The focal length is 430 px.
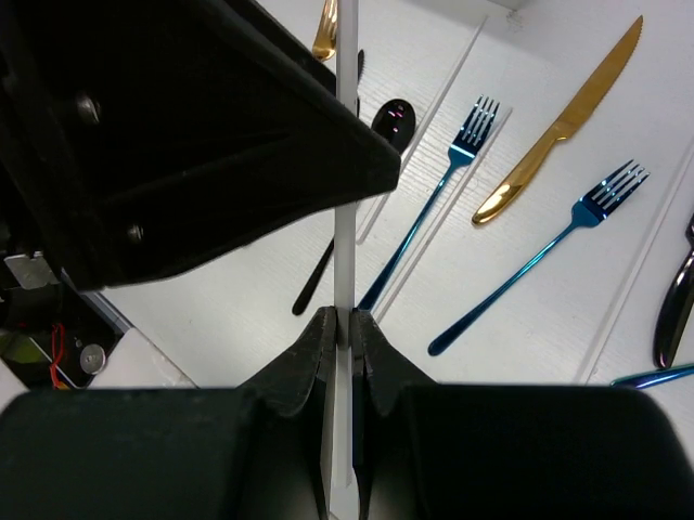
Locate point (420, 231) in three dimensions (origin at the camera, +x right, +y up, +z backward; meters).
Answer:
(0.066, 0.023, -0.366)

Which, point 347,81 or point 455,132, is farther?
point 455,132

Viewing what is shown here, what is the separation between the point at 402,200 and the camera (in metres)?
0.373

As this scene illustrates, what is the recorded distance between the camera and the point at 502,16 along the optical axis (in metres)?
0.372

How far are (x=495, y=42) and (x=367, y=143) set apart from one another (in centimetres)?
32.7

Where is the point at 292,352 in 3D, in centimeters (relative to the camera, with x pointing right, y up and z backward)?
(-1.2, -2.2, -10.0)

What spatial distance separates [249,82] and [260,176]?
2.3 cm

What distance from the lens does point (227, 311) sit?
39.9cm

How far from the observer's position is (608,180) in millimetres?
326

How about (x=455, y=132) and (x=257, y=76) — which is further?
(x=455, y=132)

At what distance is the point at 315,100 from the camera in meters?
0.100

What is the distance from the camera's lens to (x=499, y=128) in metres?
0.357

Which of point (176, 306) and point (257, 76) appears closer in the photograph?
point (257, 76)

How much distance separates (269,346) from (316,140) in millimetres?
304

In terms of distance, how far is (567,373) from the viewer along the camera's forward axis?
1.059 feet

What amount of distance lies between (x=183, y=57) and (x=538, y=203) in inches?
12.66

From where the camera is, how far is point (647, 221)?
1.060 feet

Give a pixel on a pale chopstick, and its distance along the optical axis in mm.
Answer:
(345, 260), 143 mm
